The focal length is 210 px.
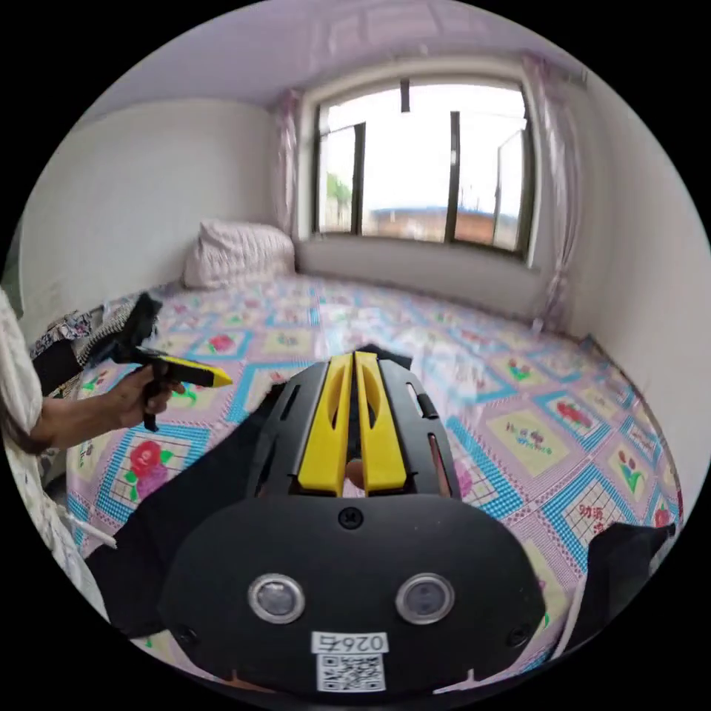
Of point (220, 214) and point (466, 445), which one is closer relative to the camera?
point (466, 445)

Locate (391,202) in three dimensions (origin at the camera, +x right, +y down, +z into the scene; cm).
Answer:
(28.7, -133.2, 146.0)

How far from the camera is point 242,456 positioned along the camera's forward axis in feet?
0.922

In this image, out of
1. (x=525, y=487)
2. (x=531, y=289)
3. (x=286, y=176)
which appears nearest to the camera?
(x=525, y=487)

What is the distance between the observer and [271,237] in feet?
5.207

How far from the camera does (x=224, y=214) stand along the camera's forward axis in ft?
4.824

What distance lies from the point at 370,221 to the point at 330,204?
0.489m

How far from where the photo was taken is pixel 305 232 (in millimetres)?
1825

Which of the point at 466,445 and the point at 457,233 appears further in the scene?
the point at 457,233

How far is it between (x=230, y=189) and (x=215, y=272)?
0.975 meters

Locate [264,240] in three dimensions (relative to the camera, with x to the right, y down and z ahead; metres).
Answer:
(-0.794, -1.040, 1.535)

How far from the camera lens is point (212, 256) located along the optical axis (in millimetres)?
1246

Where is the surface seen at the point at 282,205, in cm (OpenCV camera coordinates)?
(-70.8, -147.9, 160.5)

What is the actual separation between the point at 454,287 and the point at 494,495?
1.372 meters

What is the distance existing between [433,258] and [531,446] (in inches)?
52.71

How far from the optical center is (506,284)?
1.108 meters

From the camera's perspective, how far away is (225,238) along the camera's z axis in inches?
49.63

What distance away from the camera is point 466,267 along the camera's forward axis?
121.7cm

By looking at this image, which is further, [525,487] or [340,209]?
[340,209]

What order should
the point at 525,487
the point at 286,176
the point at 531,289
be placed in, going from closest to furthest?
the point at 525,487 < the point at 531,289 < the point at 286,176

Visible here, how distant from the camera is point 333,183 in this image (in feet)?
5.199

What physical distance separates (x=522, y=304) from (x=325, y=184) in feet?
6.636

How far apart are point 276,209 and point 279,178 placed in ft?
1.015
